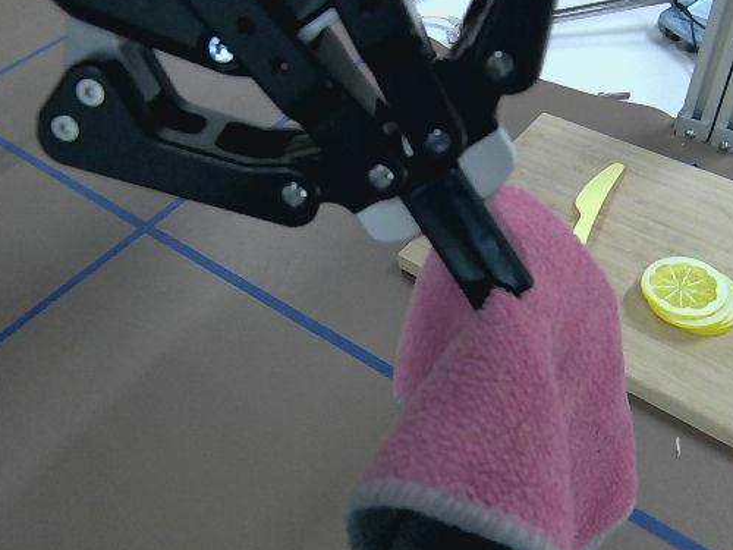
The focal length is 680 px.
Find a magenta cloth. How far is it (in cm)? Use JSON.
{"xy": [510, 449], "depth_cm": 16.3}
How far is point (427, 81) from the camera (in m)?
0.149
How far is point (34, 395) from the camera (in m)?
0.531
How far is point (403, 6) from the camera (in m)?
0.139
